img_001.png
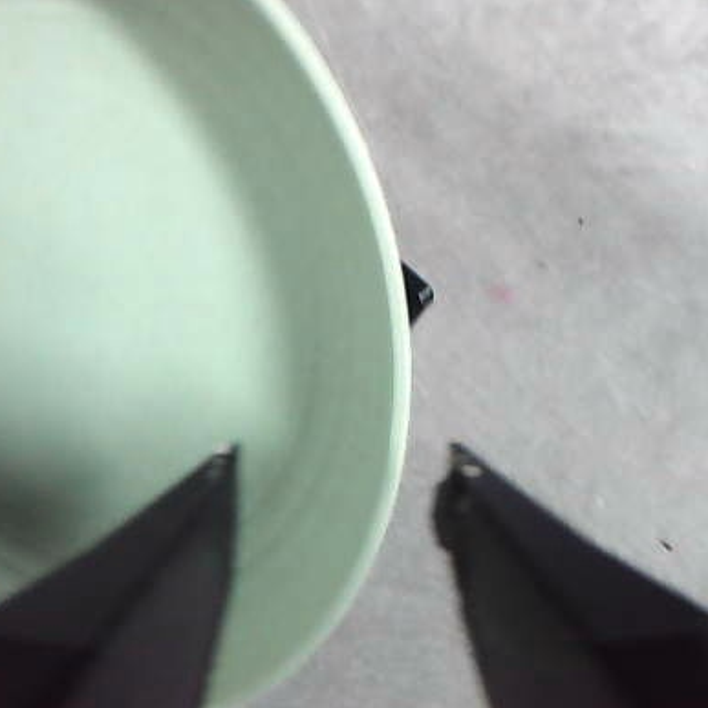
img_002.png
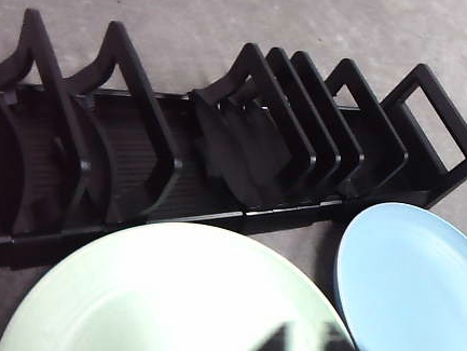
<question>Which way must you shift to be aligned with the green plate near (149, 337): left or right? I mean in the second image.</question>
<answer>Left.</answer>
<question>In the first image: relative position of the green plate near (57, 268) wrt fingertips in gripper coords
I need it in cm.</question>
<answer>Left by 7 cm / up by 1 cm / forward by 8 cm.</answer>
